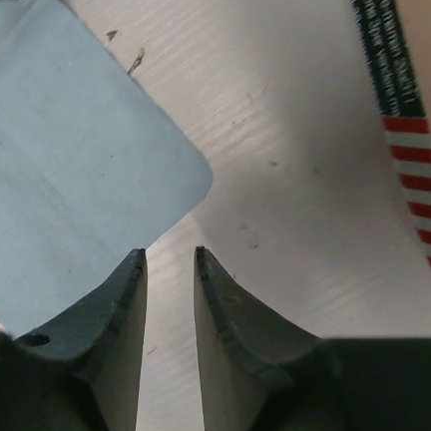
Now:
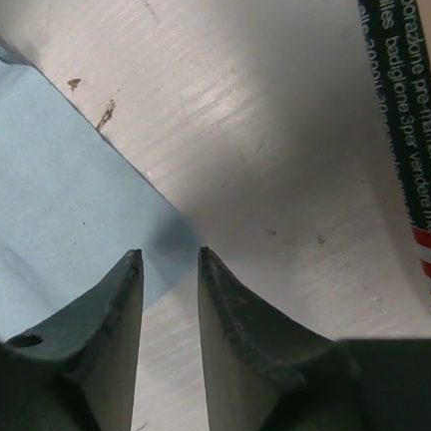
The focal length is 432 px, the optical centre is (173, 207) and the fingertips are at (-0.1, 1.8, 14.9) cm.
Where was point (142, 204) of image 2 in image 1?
[163, 138]
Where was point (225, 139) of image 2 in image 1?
[236, 83]
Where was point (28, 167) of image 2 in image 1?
[67, 105]
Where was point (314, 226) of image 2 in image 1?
[311, 158]
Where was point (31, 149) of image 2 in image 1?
[71, 90]
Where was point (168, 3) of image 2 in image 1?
out of view
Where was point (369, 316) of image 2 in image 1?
[363, 246]
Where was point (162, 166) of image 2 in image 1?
[181, 105]
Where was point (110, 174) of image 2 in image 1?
[137, 112]
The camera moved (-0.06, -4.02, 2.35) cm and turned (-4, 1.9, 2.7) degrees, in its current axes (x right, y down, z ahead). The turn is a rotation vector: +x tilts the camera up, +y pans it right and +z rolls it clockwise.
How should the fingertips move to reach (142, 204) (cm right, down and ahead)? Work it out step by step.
Match in image 1: (163, 138)
Lens distortion: small
Corrected for the turn = (163, 138) rotated by (4, -1.9, -2.7) degrees = (144, 107)
Parallax in y = 107 - 204 = -97 px
Pixels from centre = 107 - 207 = -100 px
Depth = (focal length · move down - pixels from centre · move ahead) / parallax = (432 · (-4.02) - (-100) · 2.35) / (-97) = (-1736.64 - (-235)) / (-97) = -1501.64 / (-97) = 15.5 cm
Right of the camera = (x - centre x) · depth / focal length = (142 - 173) · 15.5 / 432 = -1.1 cm
Down from the camera = (y - centre y) · depth / focal length = (204 - 207) · 15.5 / 432 = -0.1 cm
From the fingertips = (right, down, depth) - fingertips = (-1.1, -0.1, 15.5) - (-0.1, 1.8, 14.9) = (-1.0, -1.9, 0.6) cm
Between the fingers? no
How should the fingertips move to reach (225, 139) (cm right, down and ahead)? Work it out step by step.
Match in image 1: (236, 83)
Lens distortion: small
Corrected for the turn = (236, 83) rotated by (4, -1.9, -2.7) degrees = (216, 48)
Parallax in y = 48 - 139 = -91 px
Pixels from centre = 48 - 207 = -159 px
Depth = (focal length · move down - pixels from centre · move ahead) / parallax = (432 · (-4.02) - (-159) · 2.35) / (-91) = (-1736.64 - (-373.65)) / (-91) = -1362.99 / (-91) = 15.0 cm
Right of the camera = (x - centre x) · depth / focal length = (225 - 173) · 15.0 / 432 = 1.8 cm
Down from the camera = (y - centre y) · depth / focal length = (139 - 207) · 15.0 / 432 = -2.4 cm
From the fingertips = (right, down, depth) - fingertips = (1.8, -2.4, 15.0) - (-0.1, 1.8, 14.9) = (1.9, -4.2, 0.1) cm
Between the fingers? no
